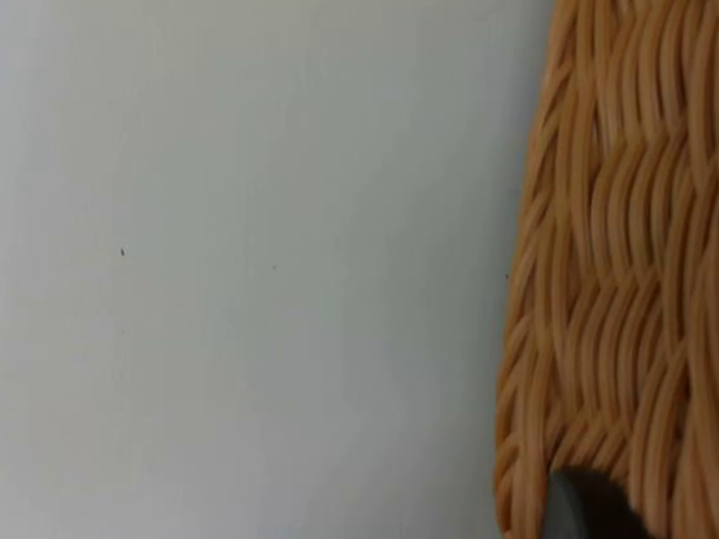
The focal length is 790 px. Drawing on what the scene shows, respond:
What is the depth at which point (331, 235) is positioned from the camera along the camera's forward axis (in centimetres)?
20.0

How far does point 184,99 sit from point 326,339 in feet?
0.220

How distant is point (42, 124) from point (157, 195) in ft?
0.090

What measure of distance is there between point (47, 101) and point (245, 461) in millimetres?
92

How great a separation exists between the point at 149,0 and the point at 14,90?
0.036 metres

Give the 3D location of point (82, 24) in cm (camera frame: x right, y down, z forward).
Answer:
(-5.8, -5.1, 16.8)

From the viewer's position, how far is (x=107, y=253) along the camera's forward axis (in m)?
0.171

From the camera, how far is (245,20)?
185mm

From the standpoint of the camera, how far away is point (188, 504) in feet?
0.593

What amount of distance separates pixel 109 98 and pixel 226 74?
1.10 inches

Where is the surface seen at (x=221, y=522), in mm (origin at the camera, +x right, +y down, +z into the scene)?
(-32, 59, 185)

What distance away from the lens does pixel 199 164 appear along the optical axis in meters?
0.183

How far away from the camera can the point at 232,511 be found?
187 mm

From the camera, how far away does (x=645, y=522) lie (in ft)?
0.324

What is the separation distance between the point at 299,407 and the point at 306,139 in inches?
2.60

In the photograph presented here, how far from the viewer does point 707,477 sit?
9.5 centimetres

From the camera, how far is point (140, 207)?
0.573 ft

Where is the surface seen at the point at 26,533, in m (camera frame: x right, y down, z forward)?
(-0.068, 0.054, 0.161)
